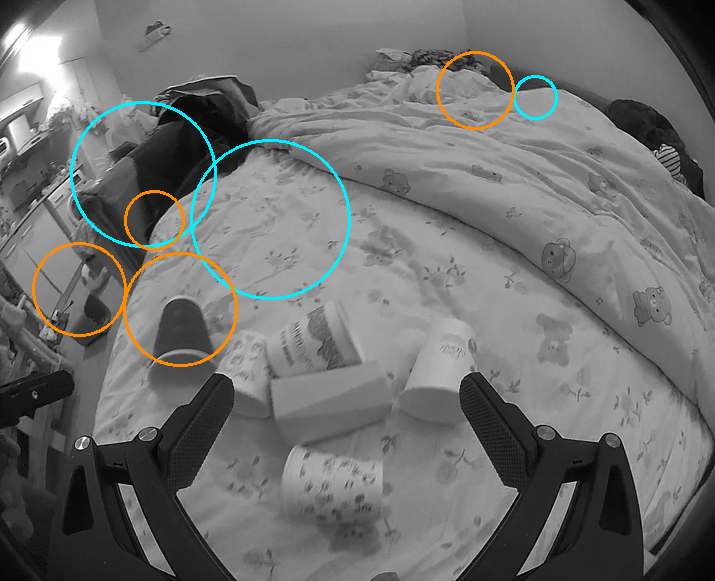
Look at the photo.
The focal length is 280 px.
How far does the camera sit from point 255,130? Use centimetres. Looks like 77.9 cm.
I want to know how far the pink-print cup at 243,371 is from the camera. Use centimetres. I'd estimate 23.1 cm.
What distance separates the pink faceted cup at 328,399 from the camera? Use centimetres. I'd estimate 21.0 cm.
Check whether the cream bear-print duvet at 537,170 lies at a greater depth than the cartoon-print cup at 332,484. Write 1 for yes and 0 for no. 1
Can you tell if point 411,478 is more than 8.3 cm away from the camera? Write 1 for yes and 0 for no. 1
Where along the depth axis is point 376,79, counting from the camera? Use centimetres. Roughly 93.1 cm from the viewpoint.
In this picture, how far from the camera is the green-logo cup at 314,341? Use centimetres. Looks like 24.2 cm.
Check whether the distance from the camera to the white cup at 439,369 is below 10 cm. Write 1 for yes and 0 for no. 0
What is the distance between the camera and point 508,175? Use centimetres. Estimated at 35.3 cm.
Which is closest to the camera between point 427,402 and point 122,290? Closer: point 427,402
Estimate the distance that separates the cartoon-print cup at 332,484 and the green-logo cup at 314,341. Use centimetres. Roughly 12.4 cm in a straight line.
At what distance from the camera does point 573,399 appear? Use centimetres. Depth: 19.4 cm.
